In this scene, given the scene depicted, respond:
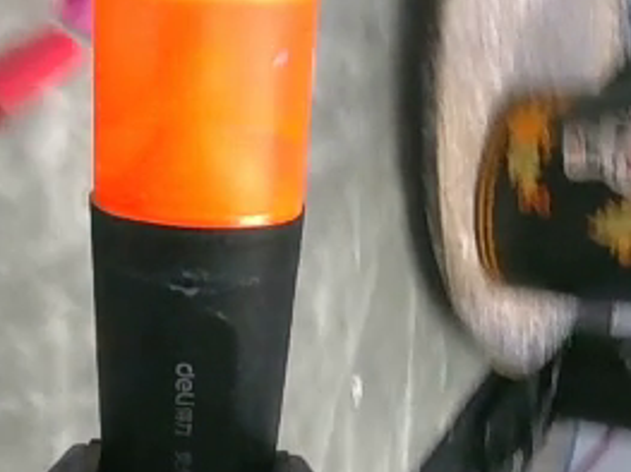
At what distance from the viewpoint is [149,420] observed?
126 mm

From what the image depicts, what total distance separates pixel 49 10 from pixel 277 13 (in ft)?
0.483

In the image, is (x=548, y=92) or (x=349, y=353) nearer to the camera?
(x=349, y=353)

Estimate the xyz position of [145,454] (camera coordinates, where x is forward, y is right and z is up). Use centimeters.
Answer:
(12.9, -2.4, -3.1)

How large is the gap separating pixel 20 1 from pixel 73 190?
0.159 feet

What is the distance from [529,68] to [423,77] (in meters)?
0.097

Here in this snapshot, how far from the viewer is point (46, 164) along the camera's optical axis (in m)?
0.239

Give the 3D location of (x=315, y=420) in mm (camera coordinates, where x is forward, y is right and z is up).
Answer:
(360, 0, -72)

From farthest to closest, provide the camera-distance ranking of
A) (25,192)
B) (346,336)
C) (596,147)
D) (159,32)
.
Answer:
(596,147) > (346,336) > (25,192) > (159,32)

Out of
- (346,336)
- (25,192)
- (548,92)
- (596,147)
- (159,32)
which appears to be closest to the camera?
(159,32)

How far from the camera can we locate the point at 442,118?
0.396 m

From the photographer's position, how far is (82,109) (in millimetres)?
249

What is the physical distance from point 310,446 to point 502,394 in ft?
0.585

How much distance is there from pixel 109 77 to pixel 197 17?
14mm

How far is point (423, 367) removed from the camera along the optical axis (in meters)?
0.436

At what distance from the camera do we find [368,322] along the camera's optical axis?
38.8 centimetres

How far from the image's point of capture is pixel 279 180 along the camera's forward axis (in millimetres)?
116

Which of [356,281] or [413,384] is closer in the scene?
[356,281]

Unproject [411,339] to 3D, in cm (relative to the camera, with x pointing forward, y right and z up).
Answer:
(42.3, 4.2, -4.7)

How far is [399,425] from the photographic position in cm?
42.3

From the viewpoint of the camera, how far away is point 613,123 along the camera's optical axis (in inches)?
16.35

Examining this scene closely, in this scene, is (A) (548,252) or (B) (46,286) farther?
(A) (548,252)

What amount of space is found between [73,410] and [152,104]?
165 mm
